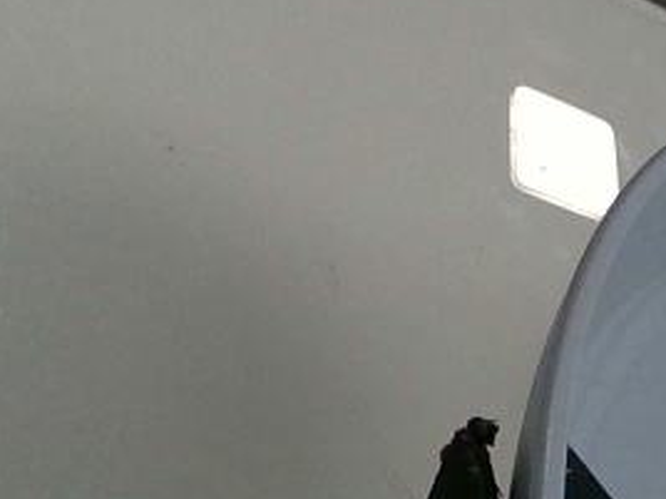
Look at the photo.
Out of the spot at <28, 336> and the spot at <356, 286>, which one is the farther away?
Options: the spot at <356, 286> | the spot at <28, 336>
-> the spot at <356, 286>
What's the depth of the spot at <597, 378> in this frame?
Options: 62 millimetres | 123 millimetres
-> 123 millimetres
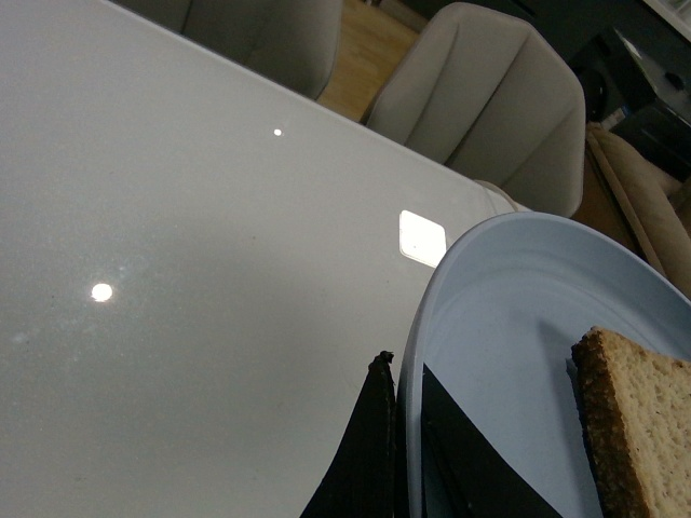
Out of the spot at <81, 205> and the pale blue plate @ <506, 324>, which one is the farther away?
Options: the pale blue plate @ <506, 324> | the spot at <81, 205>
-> the spot at <81, 205>
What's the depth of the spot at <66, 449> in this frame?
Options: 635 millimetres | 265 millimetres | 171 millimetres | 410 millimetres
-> 265 millimetres
